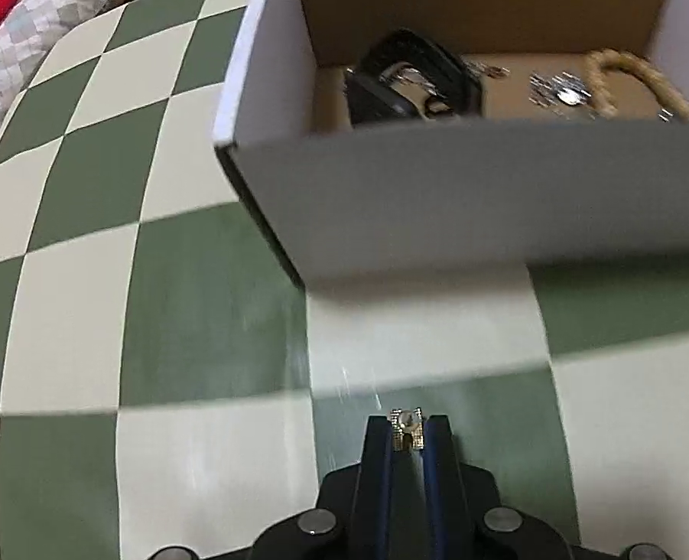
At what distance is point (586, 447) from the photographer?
0.122 m

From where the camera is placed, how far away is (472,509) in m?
0.073

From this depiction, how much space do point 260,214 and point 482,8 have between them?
0.143 m

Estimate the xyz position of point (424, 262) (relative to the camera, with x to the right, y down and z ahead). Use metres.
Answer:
(0.026, -0.006, 0.150)

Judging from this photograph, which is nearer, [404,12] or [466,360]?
[466,360]

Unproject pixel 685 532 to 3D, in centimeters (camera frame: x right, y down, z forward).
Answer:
(10.5, 7.9, 10.2)

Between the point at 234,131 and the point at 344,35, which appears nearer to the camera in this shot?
the point at 234,131

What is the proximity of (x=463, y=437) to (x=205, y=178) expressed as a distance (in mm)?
147

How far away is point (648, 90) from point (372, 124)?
140mm

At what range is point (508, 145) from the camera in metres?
0.098

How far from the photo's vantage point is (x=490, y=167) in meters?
0.106

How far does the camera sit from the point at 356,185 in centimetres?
11.3

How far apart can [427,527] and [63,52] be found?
15.76 inches

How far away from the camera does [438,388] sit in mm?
139

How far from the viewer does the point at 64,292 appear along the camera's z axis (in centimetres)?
18.4

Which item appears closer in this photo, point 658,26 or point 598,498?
point 598,498

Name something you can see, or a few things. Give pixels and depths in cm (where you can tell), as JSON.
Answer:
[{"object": "beaded bracelet", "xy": [637, 80]}, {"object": "green-and-cream checkered table", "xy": [186, 366], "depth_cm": 15.8}, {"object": "black band", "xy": [415, 80]}, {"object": "white cardboard box", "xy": [521, 199], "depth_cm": 11.7}]

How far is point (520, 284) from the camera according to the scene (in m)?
0.149
